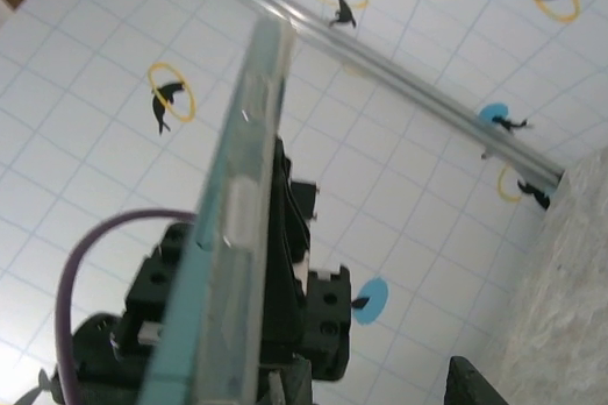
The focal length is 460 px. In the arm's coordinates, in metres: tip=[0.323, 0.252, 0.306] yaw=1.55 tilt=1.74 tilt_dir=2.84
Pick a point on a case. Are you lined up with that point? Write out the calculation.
Case: at (227, 250)
Where the gripper would land if it went straight down: (380, 382)
Gap right in the picture ≈ 0.009 m (measured in the arm's xy plane; from this camera angle, the point appears left of the landing spot)
Gap up in the picture ≈ -0.002 m
Picture right, in the arm's axes = (cos(yaw), sin(yaw)) = (cos(1.55), sin(1.55)) = (0.021, 1.000)
Picture up, in the arm's axes = (-sin(yaw), cos(yaw)) = (-1.000, 0.021)
Move = gap right × picture right + gap up × picture up = 0.009 × (0.021, 1.000) + (-0.002) × (-1.000, 0.021) = (0.002, 0.009) m
New position = tip + move = (0.323, 0.252) + (0.002, 0.009) = (0.325, 0.261) m
Length of the move = √(0.002² + 0.009²) = 0.009 m
Lined up (within 0.02 m)? 0.009 < 0.02, so yes
